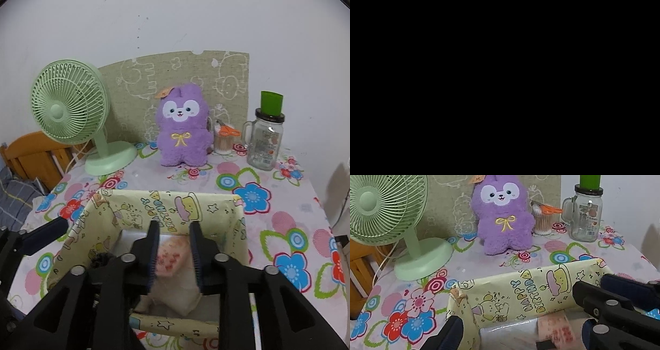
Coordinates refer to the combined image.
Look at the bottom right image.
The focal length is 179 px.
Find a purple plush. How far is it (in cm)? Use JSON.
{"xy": [503, 212], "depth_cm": 38.6}
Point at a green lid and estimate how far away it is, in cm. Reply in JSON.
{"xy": [590, 179], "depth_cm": 35.6}
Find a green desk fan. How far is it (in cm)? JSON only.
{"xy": [380, 191], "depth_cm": 20.2}
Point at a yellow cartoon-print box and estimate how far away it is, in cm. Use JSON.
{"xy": [520, 282], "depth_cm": 21.4}
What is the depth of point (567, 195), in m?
0.510
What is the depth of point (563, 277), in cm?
22.2
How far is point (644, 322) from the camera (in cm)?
6.5
